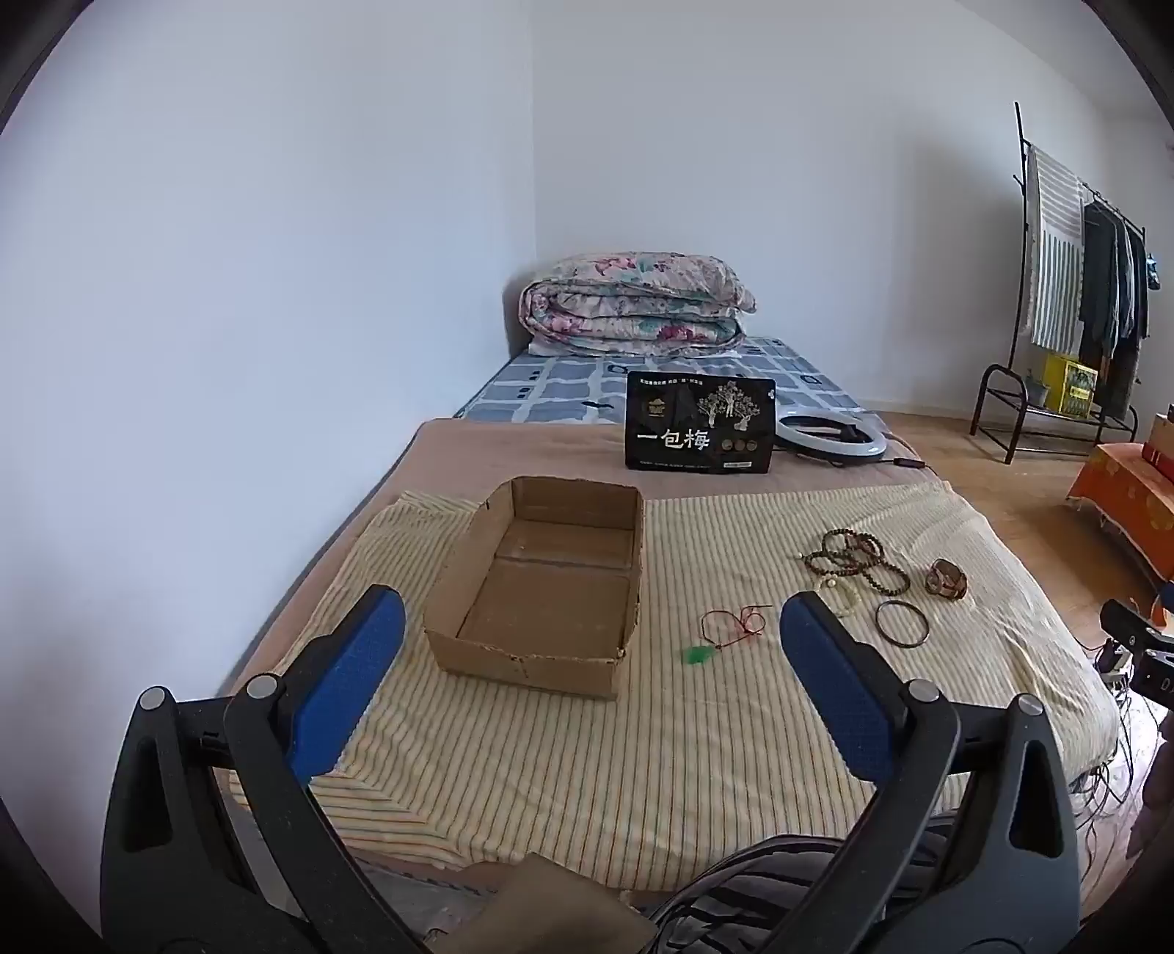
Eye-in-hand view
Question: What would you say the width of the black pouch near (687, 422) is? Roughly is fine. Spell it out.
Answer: Fifteen centimetres

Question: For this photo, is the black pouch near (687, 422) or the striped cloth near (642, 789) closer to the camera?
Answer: The striped cloth

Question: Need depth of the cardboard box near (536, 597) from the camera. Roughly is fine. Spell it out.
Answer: Forty-five centimetres

